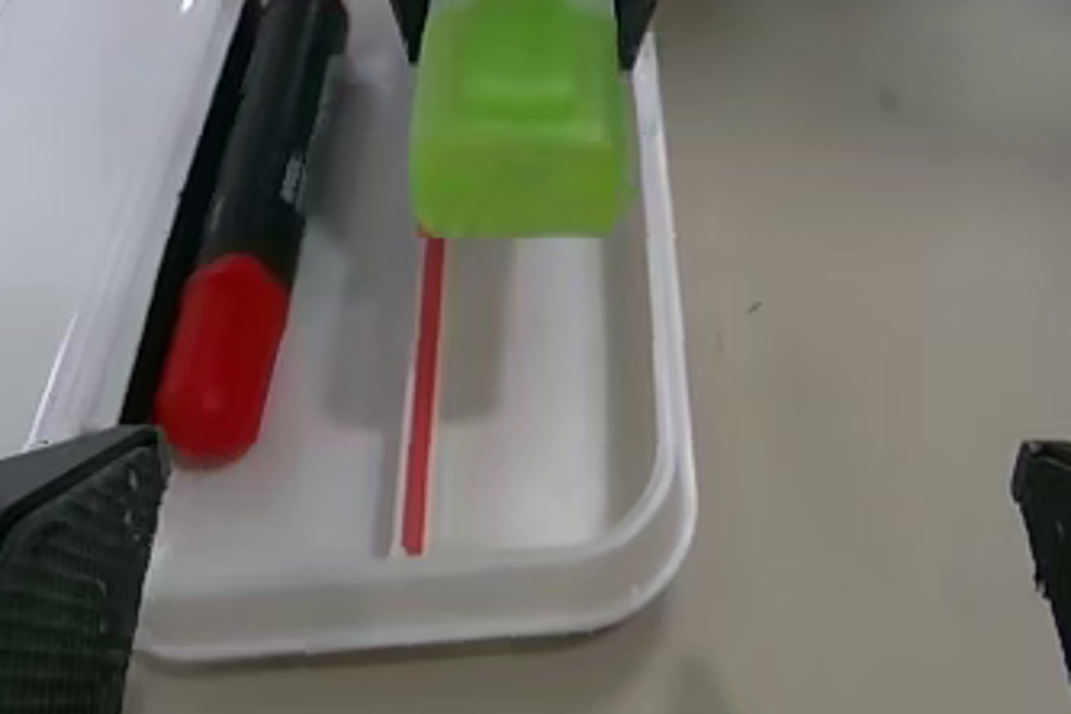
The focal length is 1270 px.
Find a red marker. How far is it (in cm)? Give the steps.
Location: (249, 220)
Endpoints: (210, 214), (300, 236)
Apparent size = sqrt((300 - 210)**2 + (236 - 214)**2) = 93 px
True size ~ 1.6 cm
Distance from the camera = focal length * true size / apparent size = 1270 * 1.6 / 93 = 21.8 cm
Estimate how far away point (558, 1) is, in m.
0.17
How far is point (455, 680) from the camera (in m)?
0.17
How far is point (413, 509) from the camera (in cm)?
18.6
